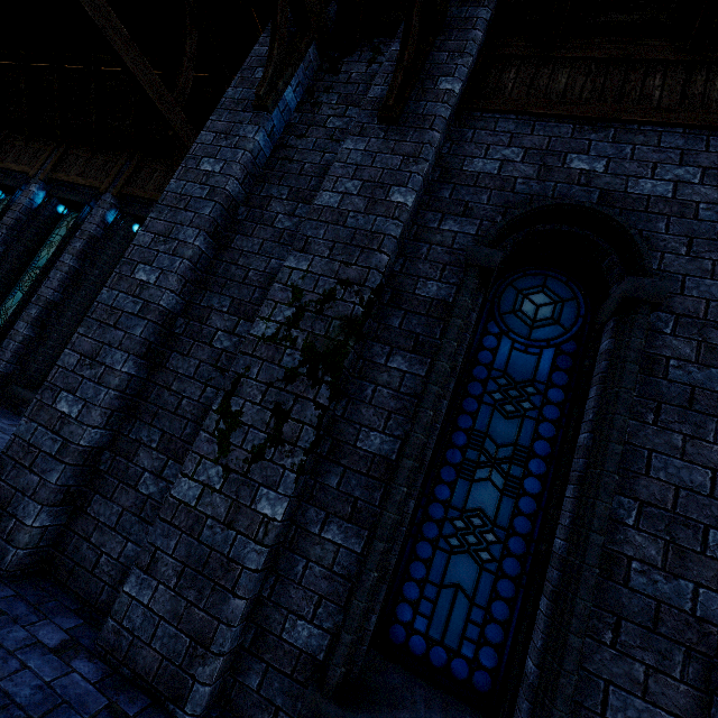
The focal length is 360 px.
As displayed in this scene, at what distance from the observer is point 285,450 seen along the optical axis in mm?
2859

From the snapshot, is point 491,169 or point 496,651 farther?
point 491,169

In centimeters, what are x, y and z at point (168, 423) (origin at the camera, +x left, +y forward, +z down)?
(185, 349, 63)

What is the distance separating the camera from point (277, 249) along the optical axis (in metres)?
3.92

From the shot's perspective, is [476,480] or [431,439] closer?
[431,439]

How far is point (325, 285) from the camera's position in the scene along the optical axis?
3.29 meters

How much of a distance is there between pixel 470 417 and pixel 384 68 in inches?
157

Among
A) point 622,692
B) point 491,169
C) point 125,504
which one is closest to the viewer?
point 622,692

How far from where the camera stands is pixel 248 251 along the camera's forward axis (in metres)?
3.99

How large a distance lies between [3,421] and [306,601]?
8.50 meters

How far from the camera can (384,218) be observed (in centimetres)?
340

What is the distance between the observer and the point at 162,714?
7.82 feet

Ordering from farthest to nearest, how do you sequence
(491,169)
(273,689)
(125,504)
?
1. (491,169)
2. (125,504)
3. (273,689)

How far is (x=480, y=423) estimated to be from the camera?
10.9 ft

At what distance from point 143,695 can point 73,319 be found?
29.3 feet

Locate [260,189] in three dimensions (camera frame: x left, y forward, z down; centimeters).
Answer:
(117, 427, -202)

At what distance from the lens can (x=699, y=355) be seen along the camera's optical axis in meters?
2.73

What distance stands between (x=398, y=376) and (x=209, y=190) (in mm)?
3010

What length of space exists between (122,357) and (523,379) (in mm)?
3857

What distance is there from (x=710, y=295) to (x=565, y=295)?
3.37 ft

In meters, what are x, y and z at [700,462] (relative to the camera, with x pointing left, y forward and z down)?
(-2.39, 2.51, 0.72)

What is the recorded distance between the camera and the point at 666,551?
2.39 metres

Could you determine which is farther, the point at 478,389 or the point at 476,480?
the point at 478,389
